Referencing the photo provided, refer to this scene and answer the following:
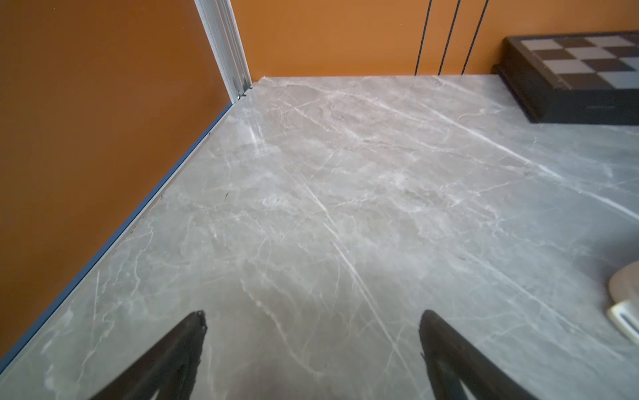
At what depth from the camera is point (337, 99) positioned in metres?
0.341

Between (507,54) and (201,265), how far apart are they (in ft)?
1.517

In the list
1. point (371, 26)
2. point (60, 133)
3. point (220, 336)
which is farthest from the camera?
point (371, 26)

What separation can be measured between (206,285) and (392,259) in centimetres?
14.4

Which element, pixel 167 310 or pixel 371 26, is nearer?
pixel 167 310

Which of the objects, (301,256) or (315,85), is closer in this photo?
(301,256)

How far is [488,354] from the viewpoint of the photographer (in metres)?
0.129

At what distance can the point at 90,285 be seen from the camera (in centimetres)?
18.4

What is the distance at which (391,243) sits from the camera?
0.180 m

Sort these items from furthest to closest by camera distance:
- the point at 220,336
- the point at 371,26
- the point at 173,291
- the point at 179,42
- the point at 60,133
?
the point at 371,26 > the point at 179,42 > the point at 60,133 > the point at 173,291 > the point at 220,336

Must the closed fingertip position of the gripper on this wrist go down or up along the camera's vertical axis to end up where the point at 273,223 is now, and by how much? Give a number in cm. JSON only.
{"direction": "up", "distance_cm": 2.8}

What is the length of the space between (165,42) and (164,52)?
0.013 meters

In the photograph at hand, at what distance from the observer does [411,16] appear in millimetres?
338

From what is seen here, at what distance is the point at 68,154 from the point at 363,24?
0.413 m

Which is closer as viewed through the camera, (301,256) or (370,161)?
(301,256)

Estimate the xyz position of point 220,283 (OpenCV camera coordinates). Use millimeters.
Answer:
(-71, 63, 173)

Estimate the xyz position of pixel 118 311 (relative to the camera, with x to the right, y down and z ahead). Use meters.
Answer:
(-0.145, 0.081, 0.167)

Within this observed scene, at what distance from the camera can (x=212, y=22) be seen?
1.224 ft

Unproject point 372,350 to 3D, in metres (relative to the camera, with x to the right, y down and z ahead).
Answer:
(0.036, 0.087, 0.136)

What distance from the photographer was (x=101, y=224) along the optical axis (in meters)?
0.253

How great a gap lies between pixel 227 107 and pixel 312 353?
17.31 inches

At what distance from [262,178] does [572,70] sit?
1.192 ft

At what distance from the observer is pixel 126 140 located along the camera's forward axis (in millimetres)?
273

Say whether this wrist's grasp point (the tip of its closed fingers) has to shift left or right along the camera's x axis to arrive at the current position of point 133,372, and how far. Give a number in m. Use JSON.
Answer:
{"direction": "left", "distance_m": 0.049}

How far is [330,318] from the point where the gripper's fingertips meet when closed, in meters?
0.061

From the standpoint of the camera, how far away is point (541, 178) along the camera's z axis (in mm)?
205

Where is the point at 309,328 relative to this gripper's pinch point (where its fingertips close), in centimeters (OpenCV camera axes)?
(-0.2, 3.1, 5.2)
